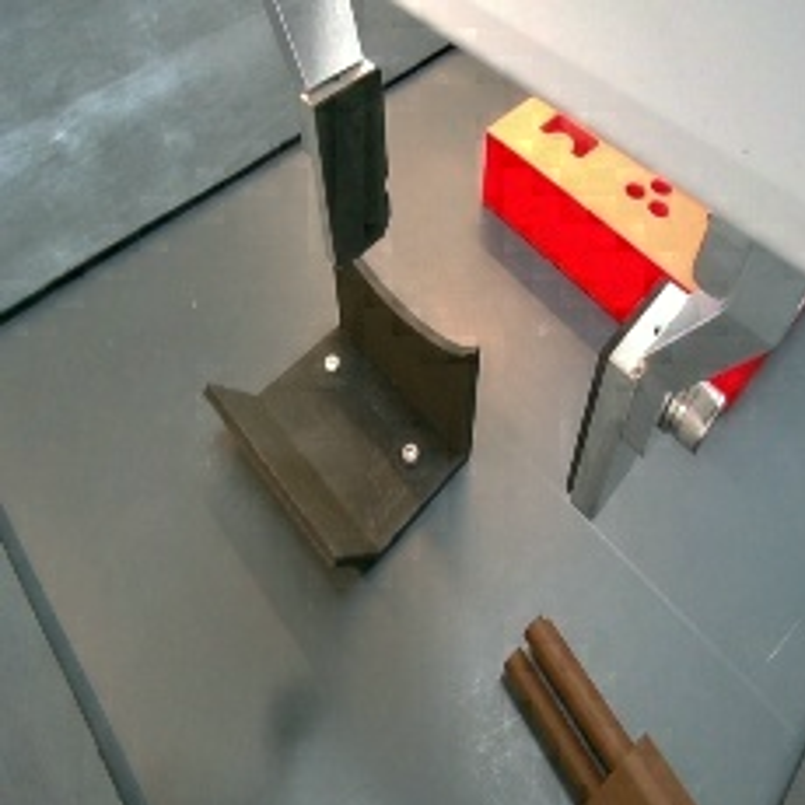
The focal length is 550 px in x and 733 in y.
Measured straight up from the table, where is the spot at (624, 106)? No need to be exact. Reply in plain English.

Its height is 244mm.

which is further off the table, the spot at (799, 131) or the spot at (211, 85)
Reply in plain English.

It's the spot at (799, 131).

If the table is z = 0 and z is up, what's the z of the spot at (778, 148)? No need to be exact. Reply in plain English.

Its height is 248mm.

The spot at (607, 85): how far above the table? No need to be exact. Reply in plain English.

It's 245mm up.

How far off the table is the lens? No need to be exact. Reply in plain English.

The camera is at 283mm.

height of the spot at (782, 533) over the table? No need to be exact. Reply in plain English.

It's 0mm up.

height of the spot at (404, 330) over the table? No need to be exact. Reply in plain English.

Its height is 51mm.

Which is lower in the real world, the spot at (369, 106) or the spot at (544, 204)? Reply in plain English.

It's the spot at (544, 204).

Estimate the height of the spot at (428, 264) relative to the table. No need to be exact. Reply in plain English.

Its height is 0mm.

